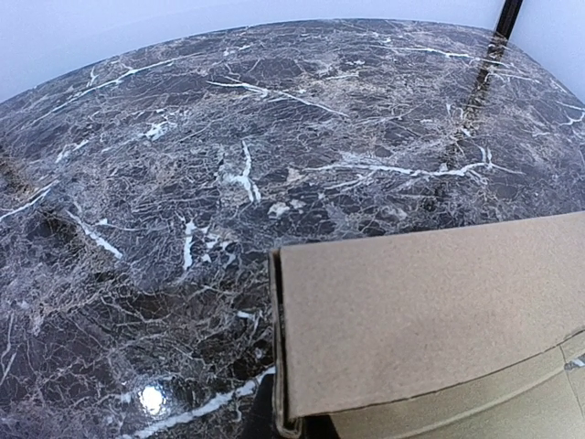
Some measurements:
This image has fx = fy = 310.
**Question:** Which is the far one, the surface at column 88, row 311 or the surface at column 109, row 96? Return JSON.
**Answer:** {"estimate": "surface at column 109, row 96"}

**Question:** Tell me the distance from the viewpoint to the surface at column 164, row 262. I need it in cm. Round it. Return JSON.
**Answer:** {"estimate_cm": 21}

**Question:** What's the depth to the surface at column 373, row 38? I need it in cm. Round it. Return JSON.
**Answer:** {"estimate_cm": 41}

